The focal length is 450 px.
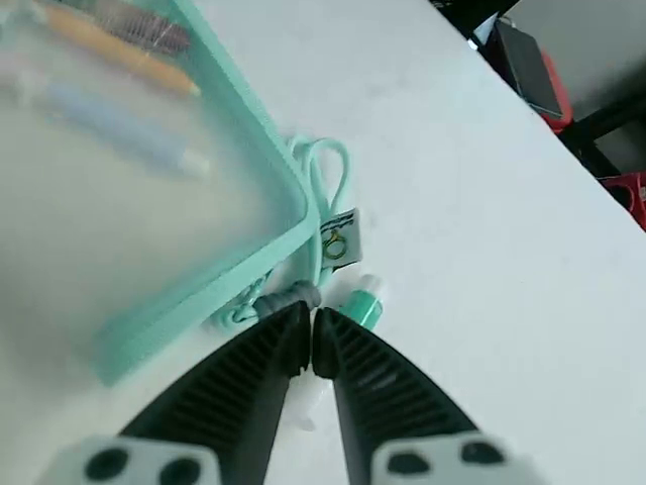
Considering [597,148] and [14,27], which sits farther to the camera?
[597,148]

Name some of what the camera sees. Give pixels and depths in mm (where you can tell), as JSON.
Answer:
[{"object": "mint cord", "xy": [328, 172]}, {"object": "small tag", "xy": [338, 237], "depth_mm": 247}]

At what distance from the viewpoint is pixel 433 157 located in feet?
1.09

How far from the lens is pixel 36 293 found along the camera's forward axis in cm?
16.7

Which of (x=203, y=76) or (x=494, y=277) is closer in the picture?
(x=203, y=76)

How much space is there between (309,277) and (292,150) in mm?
73

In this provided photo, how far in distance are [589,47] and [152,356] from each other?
1.94 metres

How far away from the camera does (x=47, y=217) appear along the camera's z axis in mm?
178

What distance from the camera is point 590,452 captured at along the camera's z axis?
331 millimetres

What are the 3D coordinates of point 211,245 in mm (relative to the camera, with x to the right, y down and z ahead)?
(-56, 1, 213)

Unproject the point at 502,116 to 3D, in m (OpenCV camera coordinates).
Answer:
(0.154, -0.113, 0.410)

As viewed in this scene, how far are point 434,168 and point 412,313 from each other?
0.12 m

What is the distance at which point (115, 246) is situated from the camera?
189 millimetres

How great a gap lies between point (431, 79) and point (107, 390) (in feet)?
1.02

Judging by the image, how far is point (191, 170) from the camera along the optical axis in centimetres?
21.8

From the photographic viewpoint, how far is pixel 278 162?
0.819 ft

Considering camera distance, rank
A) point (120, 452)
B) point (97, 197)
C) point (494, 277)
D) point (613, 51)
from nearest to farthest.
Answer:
point (120, 452) < point (97, 197) < point (494, 277) < point (613, 51)

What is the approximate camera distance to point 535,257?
37.3cm
